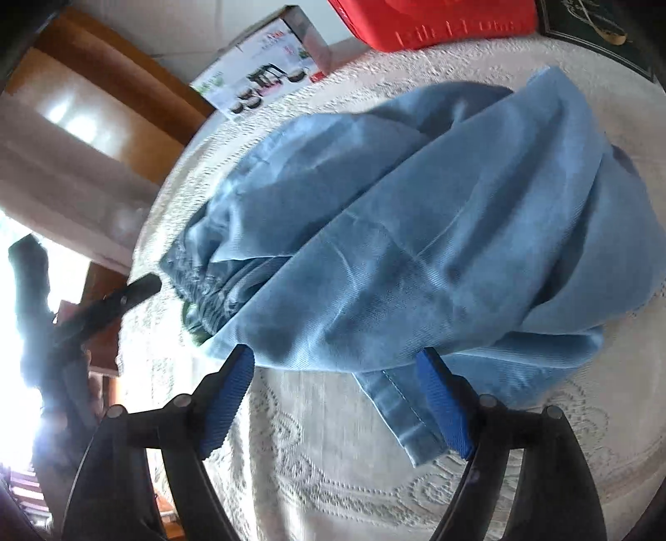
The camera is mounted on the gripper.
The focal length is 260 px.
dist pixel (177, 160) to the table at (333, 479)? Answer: 964 millimeters.
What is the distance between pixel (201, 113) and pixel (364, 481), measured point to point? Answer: 896 millimeters.
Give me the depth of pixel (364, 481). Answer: 153 millimeters.
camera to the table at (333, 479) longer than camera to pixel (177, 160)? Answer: No.
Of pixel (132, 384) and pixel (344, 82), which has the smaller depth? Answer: Pixel (344, 82).
